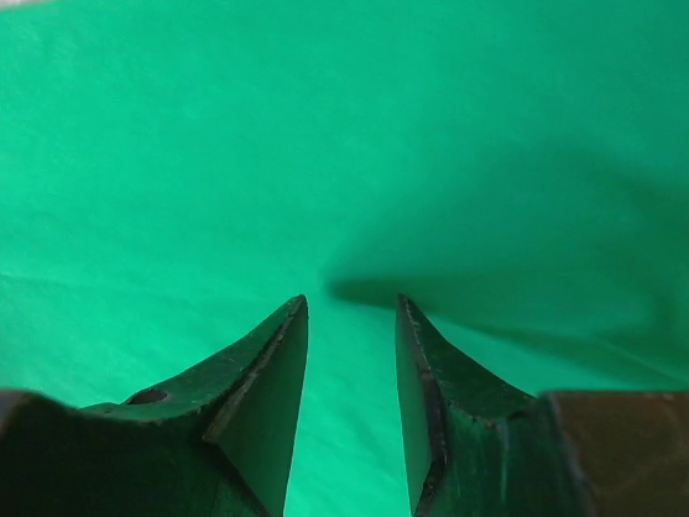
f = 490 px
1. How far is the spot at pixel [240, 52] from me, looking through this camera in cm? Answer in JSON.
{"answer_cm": 14.2}
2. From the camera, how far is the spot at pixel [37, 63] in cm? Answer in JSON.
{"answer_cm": 18.1}
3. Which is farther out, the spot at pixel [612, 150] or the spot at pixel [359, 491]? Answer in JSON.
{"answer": "spot at pixel [359, 491]"}
